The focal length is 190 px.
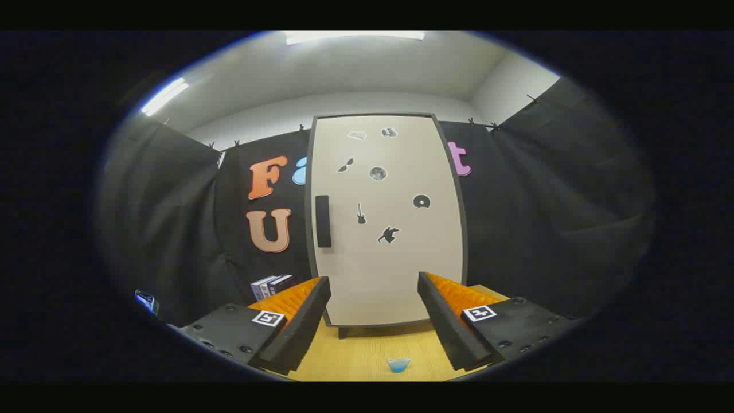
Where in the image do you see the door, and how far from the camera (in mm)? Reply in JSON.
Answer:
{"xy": [377, 173], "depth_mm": 487}

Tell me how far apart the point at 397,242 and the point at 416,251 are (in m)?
0.06

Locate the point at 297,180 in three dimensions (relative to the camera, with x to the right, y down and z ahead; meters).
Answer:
(-0.454, -0.238, 1.080)

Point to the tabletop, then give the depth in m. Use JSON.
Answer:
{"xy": [367, 350], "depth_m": 0.425}

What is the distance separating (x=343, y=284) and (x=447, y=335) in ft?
1.37

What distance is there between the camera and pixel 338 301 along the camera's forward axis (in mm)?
453

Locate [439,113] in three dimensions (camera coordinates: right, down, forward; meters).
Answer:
(0.795, -1.338, 1.776)

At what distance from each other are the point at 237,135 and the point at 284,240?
1802mm

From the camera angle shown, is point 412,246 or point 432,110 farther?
point 432,110

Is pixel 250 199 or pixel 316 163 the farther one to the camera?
pixel 250 199

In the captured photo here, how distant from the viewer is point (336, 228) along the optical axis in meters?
0.47

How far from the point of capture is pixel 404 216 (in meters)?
0.47

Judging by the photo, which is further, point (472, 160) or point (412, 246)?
point (472, 160)

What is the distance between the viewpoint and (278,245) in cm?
101.9

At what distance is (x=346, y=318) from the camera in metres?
0.46

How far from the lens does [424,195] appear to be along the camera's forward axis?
1.568 ft

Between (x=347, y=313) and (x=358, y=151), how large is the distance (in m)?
0.52

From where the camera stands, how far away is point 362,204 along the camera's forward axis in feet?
1.56

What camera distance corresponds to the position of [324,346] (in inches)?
17.32
